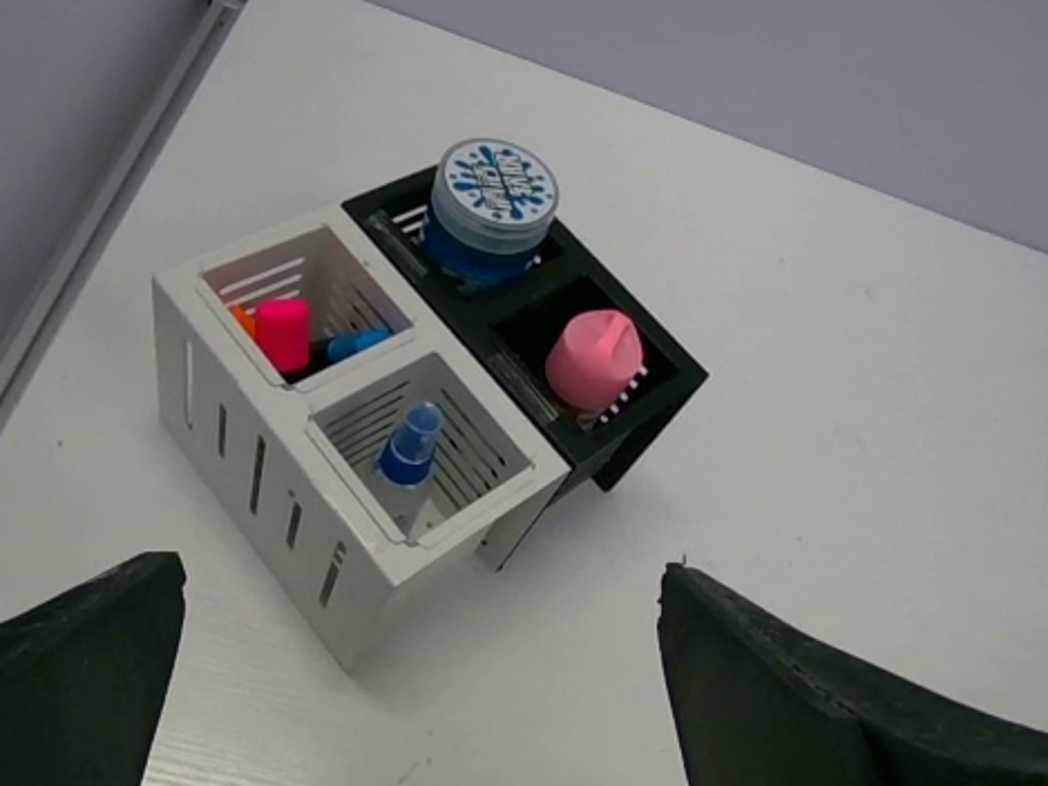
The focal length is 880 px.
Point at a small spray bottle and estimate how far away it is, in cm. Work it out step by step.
Location: (398, 483)
Opposite edges: (380, 457), (430, 474)
Size in the image = √((430 - 380)² + (474 - 457)²) = 53 px
Actual size ≈ 2.4 cm
Distance = focal length · actual size / size in the image = 880 · 2.4 / 53 = 39.8 cm
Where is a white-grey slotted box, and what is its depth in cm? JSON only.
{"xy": [284, 454], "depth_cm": 38.4}
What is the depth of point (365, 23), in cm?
74.4
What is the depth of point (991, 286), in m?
0.792
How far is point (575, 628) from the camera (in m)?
0.517
